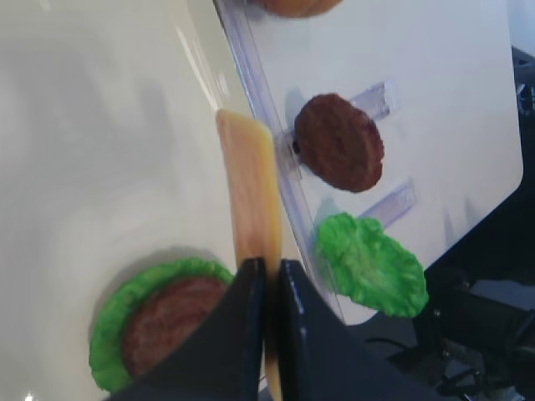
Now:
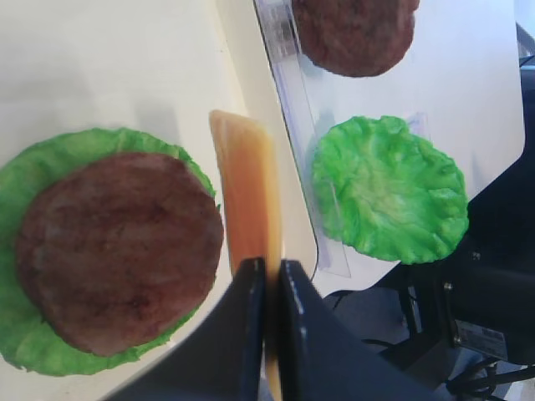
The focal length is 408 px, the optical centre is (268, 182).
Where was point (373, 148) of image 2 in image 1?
[359, 236]
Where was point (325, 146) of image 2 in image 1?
[324, 228]
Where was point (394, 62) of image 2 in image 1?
[367, 189]
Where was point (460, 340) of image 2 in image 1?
[448, 354]
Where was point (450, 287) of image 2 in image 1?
[439, 314]
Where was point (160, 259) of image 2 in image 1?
hidden
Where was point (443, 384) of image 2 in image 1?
[434, 387]
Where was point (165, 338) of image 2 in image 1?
hidden
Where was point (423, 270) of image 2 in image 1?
hidden
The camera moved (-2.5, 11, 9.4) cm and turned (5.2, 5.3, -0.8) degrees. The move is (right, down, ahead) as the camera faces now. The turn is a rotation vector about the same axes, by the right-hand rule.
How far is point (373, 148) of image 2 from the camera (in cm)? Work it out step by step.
Match in image 1: (359, 236)
Lens distortion: small
With the camera's turn undone = (359, 236) rotated by (-5.2, -5.3, 0.8) degrees = (320, 274)
Disparity in y = 274 − 148 = 126 px
Pixels from centre = 274 − 182 = 92 px
Depth = (focal length × move down − pixels from centre × move ahead) ÷ disparity = (408 × 11 − 92 × 9.4) ÷ 126 = (4488 − 864.8) ÷ 126 = 3623.2 ÷ 126 = 28.8 cm
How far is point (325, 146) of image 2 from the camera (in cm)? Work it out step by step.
Match in image 1: (324, 228)
Lens distortion: small
With the camera's turn undone = (324, 228) rotated by (-5.2, -5.3, 0.8) degrees = (286, 266)
Disparity in y = 266 − 146 = 120 px
Pixels from centre = 266 − 182 = 84 px
Depth = (focal length × move down − pixels from centre × move ahead) ÷ disparity = (408 × 11 − 84 × 9.4) ÷ 120 = (4488 − 789.6) ÷ 120 = 3698.4 ÷ 120 = 30.8 cm
